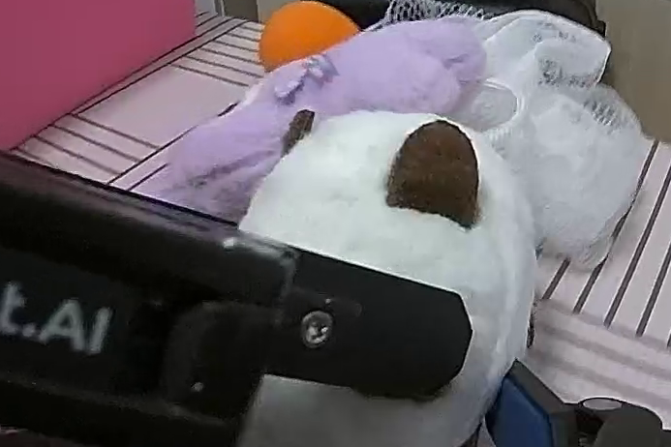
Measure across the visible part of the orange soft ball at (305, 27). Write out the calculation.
True size ≈ 3.7 cm
Edges: (259, 44), (343, 14)
Apparent size = √((343 - 259)² + (44 - 14)²) = 89 px
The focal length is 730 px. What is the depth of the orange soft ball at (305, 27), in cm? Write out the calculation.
Distance from the camera = focal length · true size / apparent size = 730 · 3.7 / 89 = 30.3 cm
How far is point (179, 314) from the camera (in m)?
0.069
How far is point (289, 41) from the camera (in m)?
0.292
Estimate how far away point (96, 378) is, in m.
0.064
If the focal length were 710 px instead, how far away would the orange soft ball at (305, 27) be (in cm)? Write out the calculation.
Distance from the camera = focal length · true size / apparent size = 710 · 3.7 / 89 = 29.5 cm
